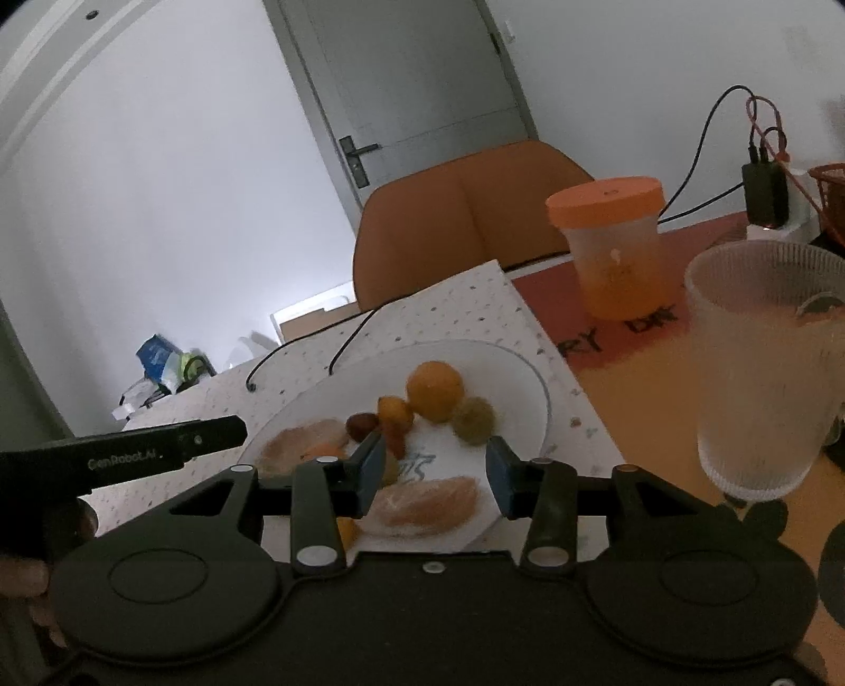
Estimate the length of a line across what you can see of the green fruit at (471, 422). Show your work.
Physical size ≈ 2.6 cm
Edges: (459, 437), (489, 404)
Apparent size = sqrt((489 - 459)^2 + (437 - 404)^2) = 45 px
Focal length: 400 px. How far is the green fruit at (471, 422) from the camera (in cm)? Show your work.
Distance from the camera = focal length * physical size / apparent size = 400 * 2.6 / 45 = 23.1 cm
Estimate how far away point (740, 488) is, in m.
0.132
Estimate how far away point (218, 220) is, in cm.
154.0
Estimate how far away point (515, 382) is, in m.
0.226
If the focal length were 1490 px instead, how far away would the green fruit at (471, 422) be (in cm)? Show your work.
Distance from the camera = focal length * physical size / apparent size = 1490 * 2.6 / 45 = 86.1 cm
